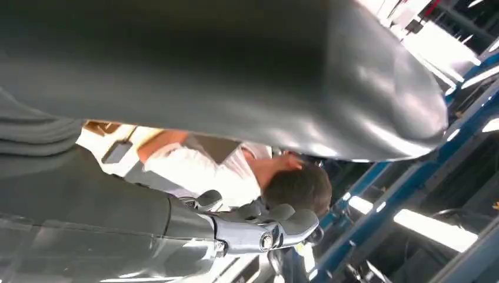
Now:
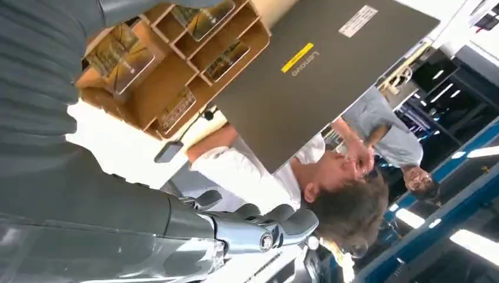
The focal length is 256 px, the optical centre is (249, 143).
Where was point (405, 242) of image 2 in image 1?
[357, 226]
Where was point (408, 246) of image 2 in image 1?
[360, 230]
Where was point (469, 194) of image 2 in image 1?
[407, 178]
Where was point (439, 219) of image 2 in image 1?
[384, 202]
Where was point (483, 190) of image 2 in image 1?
[417, 173]
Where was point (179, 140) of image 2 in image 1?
[128, 138]
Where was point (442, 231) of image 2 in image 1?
[387, 213]
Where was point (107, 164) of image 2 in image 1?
hidden
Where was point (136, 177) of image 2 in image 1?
hidden
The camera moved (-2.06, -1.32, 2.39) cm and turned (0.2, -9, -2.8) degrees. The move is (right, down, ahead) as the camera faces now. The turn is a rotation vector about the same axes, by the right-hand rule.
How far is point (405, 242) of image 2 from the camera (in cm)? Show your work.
Match in image 1: (357, 226)
Lens distortion: small
Corrected for the turn = (357, 226) rotated by (-0.2, 9, 2.8) degrees = (404, 241)
Parallax in x = 404 − 405 = -1 px, too small to triangulate
Estimated depth ≈ 363.1 cm
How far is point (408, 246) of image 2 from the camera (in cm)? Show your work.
Match in image 1: (360, 230)
Lens distortion: small
Corrected for the turn = (360, 230) rotated by (-0.2, 9, 2.8) degrees = (407, 245)
Parallax in x = 407 − 408 = -1 px, too small to triangulate
Estimated depth ≈ 361.0 cm
